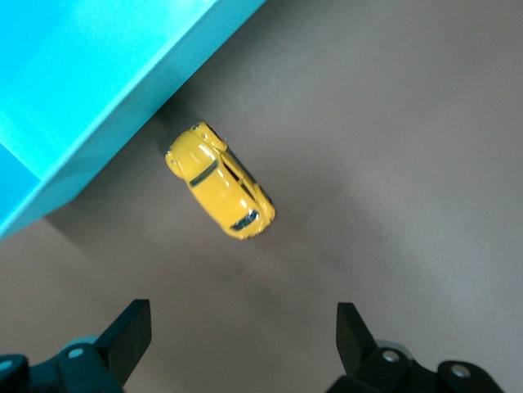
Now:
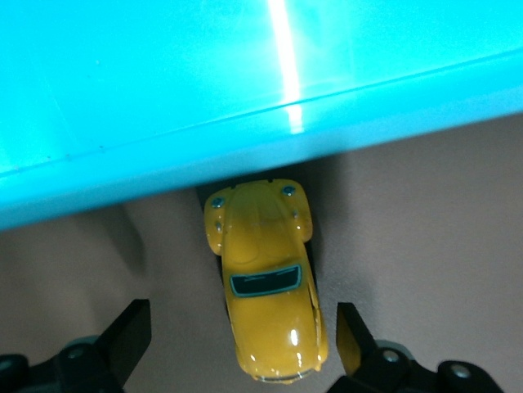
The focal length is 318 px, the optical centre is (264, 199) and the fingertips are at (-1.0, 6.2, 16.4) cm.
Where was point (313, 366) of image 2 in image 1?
[259, 209]
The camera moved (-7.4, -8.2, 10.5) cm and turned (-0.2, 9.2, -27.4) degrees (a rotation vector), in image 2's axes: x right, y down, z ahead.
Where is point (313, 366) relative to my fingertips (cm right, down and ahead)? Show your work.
In image 1: (259, 209)
Lens distortion: small
Without the rotation = (259, 209) rotated by (0.2, -9.2, 27.4) degrees = (205, 192)
Parallax in y = 192 − 366 = -174 px
Pixels from centre = 192 − 199 = -7 px
Depth = (focal length × move down − pixels from centre × move ahead) / parallax = (318 × (-8.2) − (-7) × 10.5) / (-174) = (-2607.6 − (-73.5)) / (-174) = -2534.1 / (-174) = 14.6 cm
Right of the camera = (x − centre x) × depth / focal length = (313 − 264) × 14.6 / 318 = 2.2 cm
Down from the camera = (y − centre y) × depth / focal length = (366 − 199) × 14.6 / 318 = 7.7 cm
Offset = (right, down, depth) − fingertips = (2.2, 7.7, 14.6) − (-1.0, 6.2, 16.4) = (3.2, 1.5, -1.8) cm
Between the fingers? maybe
